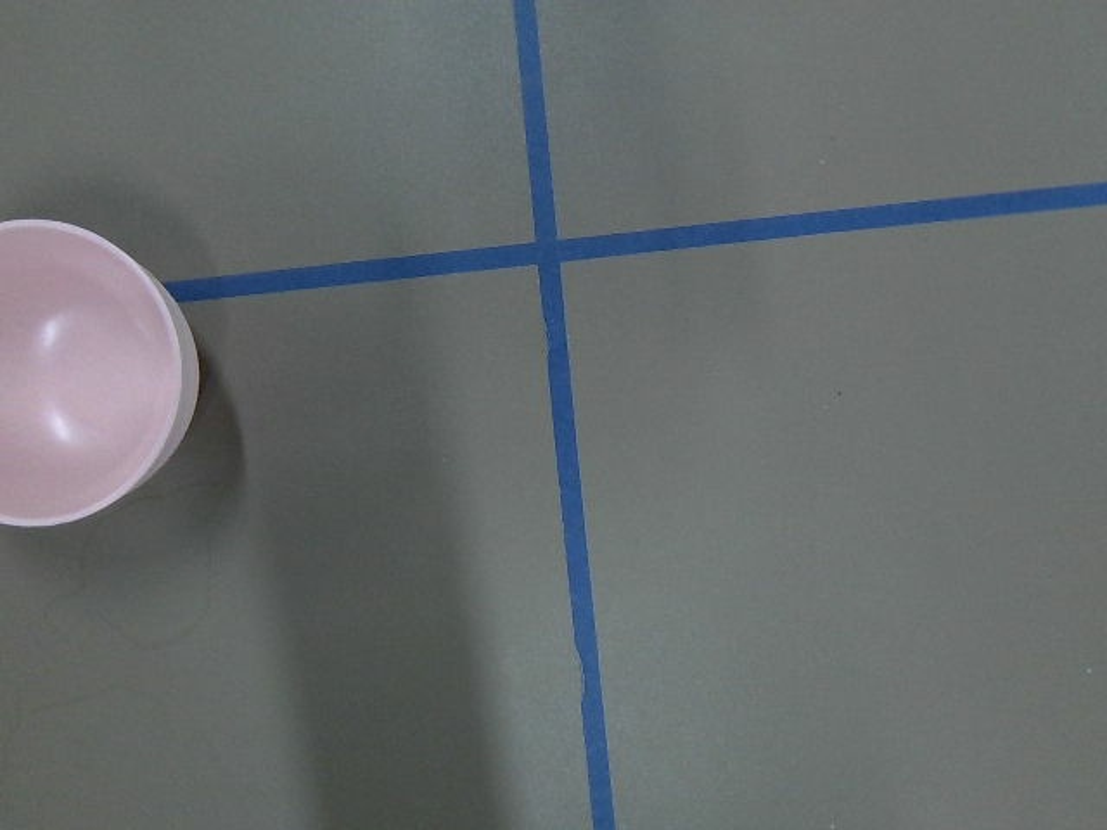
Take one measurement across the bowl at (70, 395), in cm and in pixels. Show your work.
Real size ~ 10.8 cm
Edges: (100, 237), (100, 510)
Size in pixels = 510 - 237 = 273 px
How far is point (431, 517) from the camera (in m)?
0.370
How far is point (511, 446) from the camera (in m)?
0.369
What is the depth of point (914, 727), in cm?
36.8
